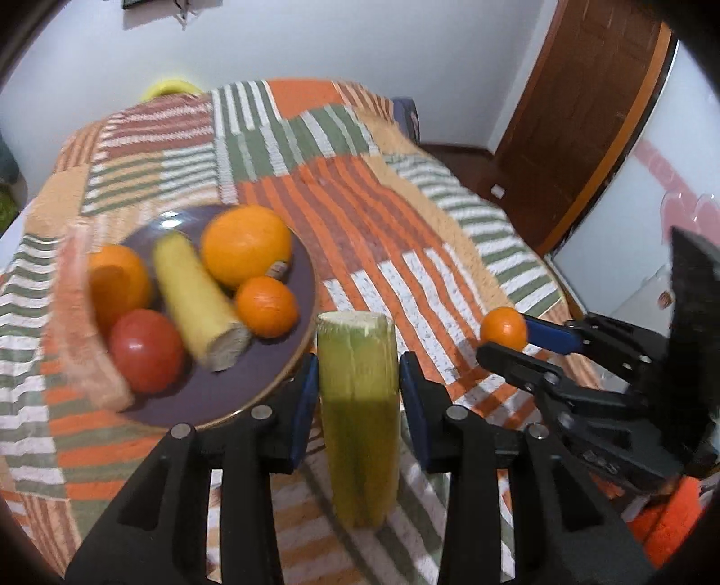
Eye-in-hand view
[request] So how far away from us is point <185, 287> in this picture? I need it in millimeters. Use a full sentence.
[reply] From the viewpoint of this photo, point <185, 287> is 142 millimeters away.
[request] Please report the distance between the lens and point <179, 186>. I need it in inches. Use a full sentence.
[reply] The distance between the lens and point <179, 186> is 10.3 inches.
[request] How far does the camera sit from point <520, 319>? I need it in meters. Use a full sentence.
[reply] Point <520, 319> has a depth from the camera of 0.147 meters.
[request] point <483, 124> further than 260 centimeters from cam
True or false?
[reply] false
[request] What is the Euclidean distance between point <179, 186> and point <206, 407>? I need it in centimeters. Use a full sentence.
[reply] The 3D distance between point <179, 186> and point <206, 407> comes to 26.8 centimeters.
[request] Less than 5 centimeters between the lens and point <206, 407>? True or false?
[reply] false
